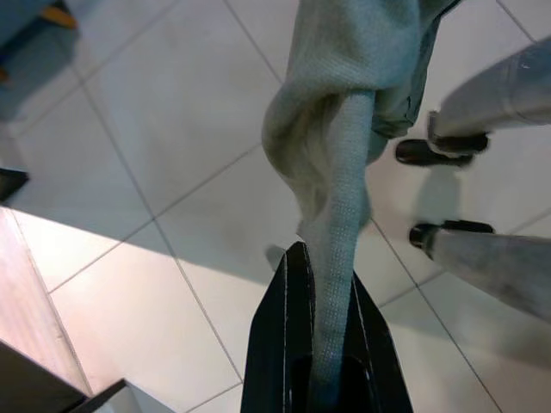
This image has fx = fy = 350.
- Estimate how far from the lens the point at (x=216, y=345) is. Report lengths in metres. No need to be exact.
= 0.97
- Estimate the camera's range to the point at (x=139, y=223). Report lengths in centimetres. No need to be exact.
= 103
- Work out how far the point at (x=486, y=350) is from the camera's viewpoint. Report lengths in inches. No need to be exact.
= 34
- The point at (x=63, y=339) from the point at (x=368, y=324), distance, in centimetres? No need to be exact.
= 125
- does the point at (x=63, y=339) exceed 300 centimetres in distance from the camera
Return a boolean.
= False
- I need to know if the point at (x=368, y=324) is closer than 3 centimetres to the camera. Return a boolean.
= False
